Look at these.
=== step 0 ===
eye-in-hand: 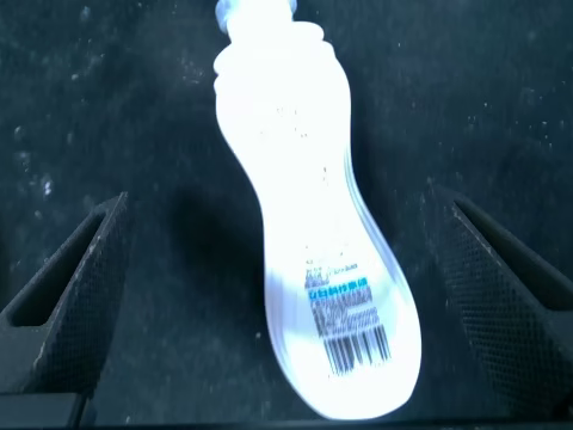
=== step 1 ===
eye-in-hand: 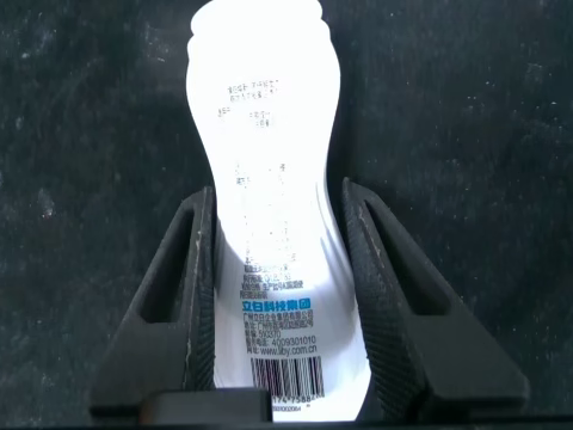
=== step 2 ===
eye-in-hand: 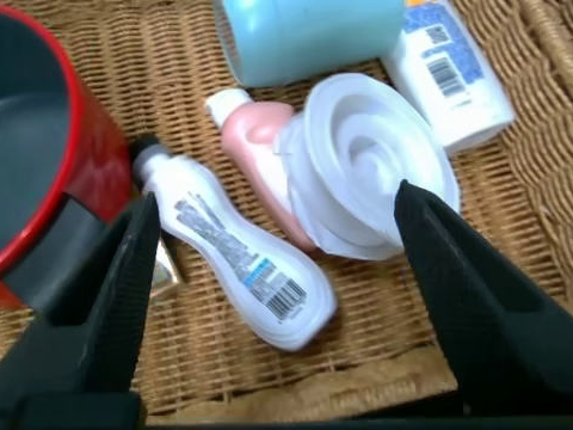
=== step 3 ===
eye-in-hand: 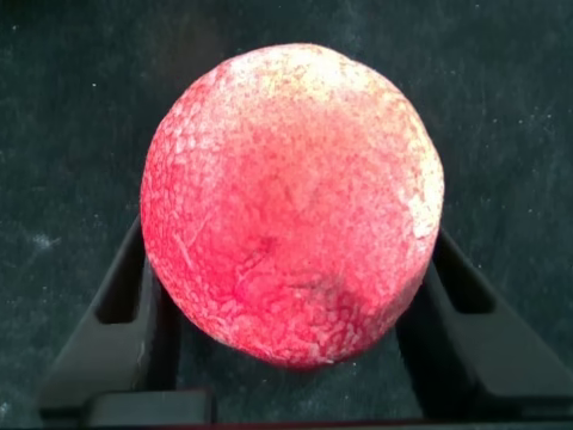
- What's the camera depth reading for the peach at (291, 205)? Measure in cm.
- 6.3 cm.
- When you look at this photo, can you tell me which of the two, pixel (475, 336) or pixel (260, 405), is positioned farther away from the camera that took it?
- Pixel (260, 405).
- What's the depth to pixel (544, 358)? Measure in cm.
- 6.9 cm.
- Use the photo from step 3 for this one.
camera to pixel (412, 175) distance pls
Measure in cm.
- 7.0 cm.
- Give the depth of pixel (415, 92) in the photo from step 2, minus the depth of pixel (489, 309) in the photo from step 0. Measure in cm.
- 16.0 cm.
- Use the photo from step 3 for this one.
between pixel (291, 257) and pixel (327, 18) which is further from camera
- Pixel (327, 18).
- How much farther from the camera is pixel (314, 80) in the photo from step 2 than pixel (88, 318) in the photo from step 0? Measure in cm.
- 18.8 cm.
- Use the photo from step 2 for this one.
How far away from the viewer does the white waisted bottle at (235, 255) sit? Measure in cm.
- 20.4 cm.
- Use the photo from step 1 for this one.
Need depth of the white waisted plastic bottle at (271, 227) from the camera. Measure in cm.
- 10.4 cm.
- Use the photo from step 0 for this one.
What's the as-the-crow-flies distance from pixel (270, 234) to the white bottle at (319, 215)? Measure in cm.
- 1.6 cm.
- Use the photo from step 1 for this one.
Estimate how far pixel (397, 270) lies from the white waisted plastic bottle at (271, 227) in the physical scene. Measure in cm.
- 3.3 cm.
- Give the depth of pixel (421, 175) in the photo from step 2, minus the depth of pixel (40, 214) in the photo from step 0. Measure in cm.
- 8.9 cm.
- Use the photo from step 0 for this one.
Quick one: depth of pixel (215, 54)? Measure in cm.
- 13.8 cm.
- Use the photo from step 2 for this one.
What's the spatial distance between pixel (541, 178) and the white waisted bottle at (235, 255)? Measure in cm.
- 19.0 cm.
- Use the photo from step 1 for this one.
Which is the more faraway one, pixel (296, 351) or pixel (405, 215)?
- Pixel (405, 215).
